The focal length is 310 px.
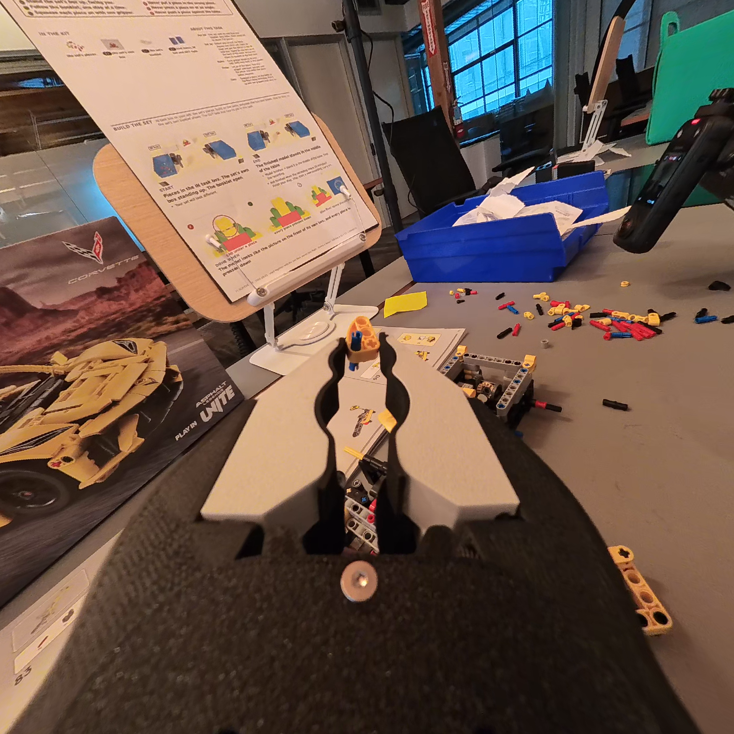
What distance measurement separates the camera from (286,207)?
444 millimetres

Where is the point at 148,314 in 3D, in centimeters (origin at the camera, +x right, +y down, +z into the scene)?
(-25.3, -6.0, 35.7)

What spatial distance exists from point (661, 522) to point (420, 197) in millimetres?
1390

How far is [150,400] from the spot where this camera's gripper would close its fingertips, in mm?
332

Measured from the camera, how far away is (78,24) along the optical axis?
35.7 cm

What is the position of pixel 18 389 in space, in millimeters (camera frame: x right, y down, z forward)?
(-318, 20, 280)

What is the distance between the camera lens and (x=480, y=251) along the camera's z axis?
1.637 feet

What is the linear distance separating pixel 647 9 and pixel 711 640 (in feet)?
24.484

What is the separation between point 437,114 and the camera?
1.426 m

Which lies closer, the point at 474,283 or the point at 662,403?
the point at 662,403

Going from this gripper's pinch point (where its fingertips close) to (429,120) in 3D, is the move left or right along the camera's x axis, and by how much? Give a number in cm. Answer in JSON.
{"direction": "right", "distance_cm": 28.1}

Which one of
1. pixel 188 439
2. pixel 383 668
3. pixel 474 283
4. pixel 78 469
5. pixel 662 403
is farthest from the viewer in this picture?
pixel 474 283

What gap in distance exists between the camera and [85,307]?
0.315 m

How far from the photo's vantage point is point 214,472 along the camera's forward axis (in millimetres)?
72

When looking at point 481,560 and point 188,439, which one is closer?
point 481,560

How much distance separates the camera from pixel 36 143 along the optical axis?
3103 mm

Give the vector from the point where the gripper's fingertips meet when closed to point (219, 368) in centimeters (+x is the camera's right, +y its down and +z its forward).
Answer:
(-20.3, 1.7, 27.0)

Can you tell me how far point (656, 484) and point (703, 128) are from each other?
0.305 meters

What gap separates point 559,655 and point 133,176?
0.504 meters

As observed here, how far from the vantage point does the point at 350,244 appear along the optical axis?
46.9 centimetres

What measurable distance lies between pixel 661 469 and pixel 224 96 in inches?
24.78

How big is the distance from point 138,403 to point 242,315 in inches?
6.13

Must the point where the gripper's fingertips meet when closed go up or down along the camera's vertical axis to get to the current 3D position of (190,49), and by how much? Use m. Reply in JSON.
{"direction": "up", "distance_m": 0.414}

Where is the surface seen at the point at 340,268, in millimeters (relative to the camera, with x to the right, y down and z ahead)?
(-46, -169, 526)

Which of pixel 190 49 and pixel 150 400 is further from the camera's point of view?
pixel 190 49

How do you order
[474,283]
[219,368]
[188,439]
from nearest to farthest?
1. [188,439]
2. [219,368]
3. [474,283]

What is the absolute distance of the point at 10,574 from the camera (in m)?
0.281
